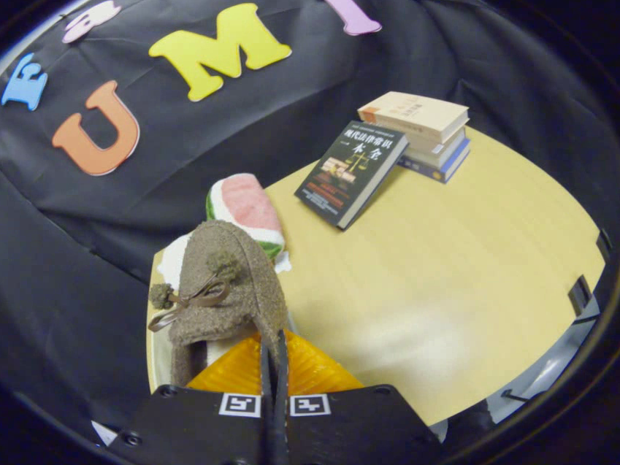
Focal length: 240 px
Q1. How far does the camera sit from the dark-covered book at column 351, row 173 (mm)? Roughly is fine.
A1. 498

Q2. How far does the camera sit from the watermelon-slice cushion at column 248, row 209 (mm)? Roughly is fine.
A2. 474

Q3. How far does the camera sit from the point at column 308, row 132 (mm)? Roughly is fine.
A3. 714

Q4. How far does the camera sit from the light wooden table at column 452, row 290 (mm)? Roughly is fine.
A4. 326

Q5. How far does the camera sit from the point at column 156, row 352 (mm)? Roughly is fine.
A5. 263

